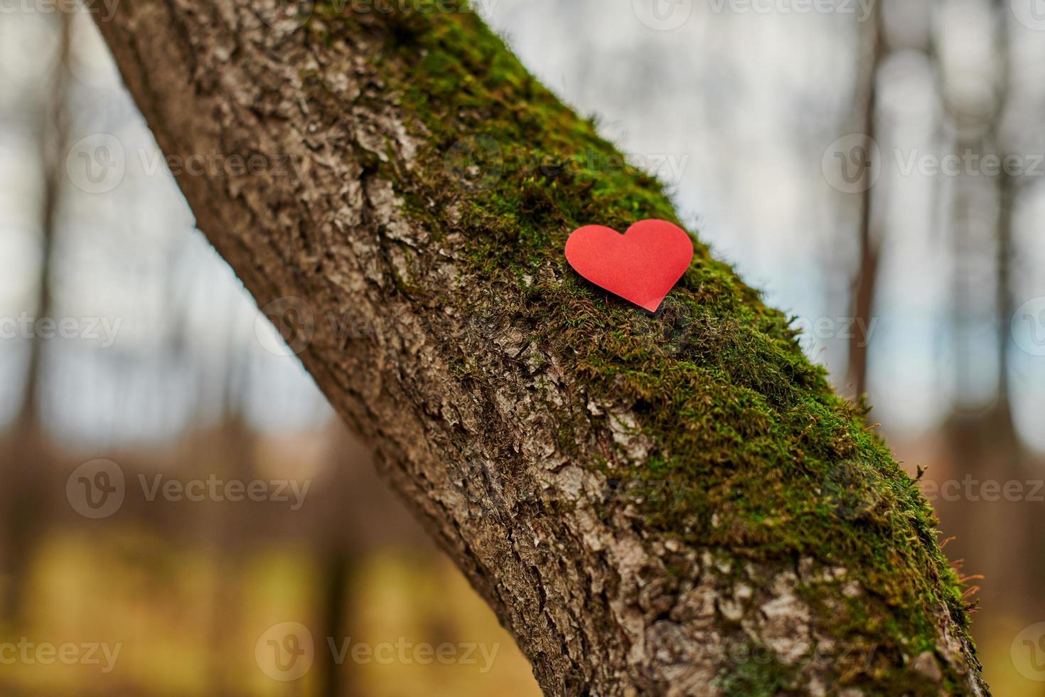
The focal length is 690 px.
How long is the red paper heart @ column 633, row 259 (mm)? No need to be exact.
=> I'd say 43 mm.
